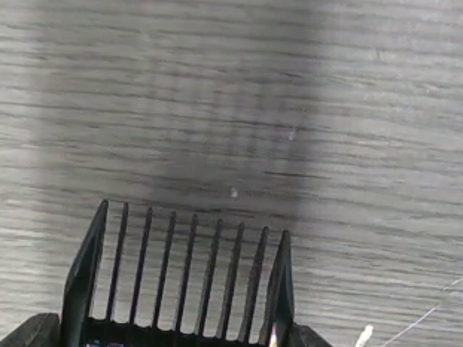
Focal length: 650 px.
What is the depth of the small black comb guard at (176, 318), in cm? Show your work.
Actual size ≈ 4.7 cm
Edge pixels: (65, 300), (286, 336)
Size in pixels = √((286 - 65)² + (336 - 300)²) = 224 px
Distance = focal length · actual size / size in pixels = 650 · 4.7 / 224 = 13.6 cm
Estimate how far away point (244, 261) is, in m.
0.161
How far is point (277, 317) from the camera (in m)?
0.135
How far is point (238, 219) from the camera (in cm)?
15.6
